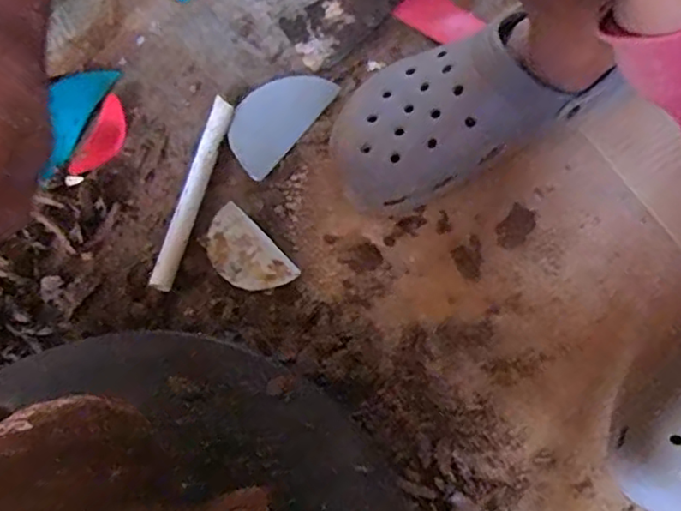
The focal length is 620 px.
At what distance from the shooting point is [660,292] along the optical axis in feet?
1.570

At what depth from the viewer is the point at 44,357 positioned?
18.34 inches

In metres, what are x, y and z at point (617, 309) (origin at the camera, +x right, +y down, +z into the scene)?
(0.215, 0.042, 0.479)

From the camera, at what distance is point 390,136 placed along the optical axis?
1.551ft

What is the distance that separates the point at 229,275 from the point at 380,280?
4.64 inches

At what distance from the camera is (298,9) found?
57.4 cm

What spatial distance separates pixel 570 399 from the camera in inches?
17.88

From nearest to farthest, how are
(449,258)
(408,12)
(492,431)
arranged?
(492,431) < (449,258) < (408,12)

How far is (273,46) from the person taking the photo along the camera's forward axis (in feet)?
1.860

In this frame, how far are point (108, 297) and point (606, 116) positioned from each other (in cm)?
43.7

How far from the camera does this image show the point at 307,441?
17.34 inches

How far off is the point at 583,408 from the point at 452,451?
10.2cm

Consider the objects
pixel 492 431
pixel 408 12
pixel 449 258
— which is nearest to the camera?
pixel 492 431

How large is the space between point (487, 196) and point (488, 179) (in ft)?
0.046

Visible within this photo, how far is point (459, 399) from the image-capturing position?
0.457 meters

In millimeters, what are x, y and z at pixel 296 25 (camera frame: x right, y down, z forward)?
(-39, -209, 568)

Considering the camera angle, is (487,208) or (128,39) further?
(128,39)

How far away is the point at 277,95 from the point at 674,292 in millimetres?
363

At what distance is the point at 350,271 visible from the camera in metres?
0.490

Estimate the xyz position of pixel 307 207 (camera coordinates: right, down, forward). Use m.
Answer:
(-0.027, -0.040, 0.512)

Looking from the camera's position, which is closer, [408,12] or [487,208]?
[487,208]

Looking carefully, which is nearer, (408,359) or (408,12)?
(408,359)

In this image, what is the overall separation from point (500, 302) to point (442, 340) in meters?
0.057
